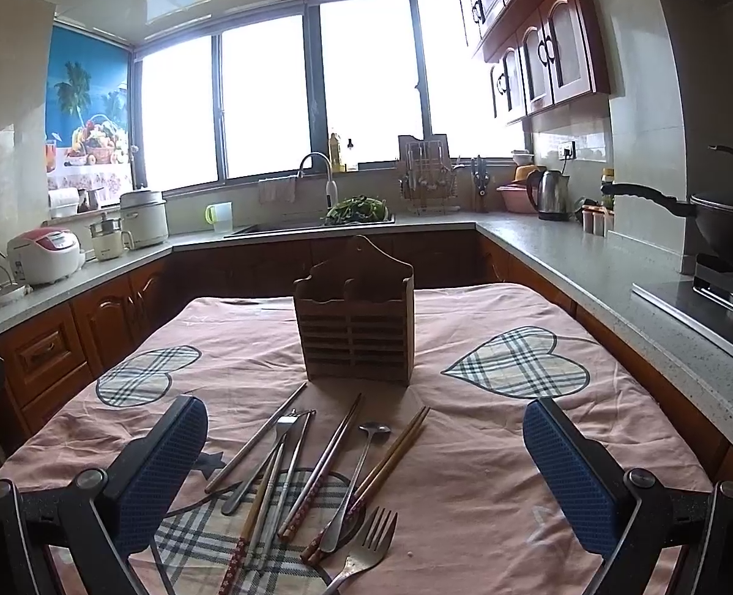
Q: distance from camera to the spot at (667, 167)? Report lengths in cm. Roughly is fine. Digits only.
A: 64
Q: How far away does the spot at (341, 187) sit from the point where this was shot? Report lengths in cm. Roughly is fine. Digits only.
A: 205
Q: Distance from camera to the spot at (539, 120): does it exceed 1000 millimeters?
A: yes
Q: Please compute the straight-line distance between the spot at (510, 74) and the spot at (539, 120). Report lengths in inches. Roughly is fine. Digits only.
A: 19
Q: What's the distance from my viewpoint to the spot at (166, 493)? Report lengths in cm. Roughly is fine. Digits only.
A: 8
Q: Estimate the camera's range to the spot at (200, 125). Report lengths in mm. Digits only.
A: 2187
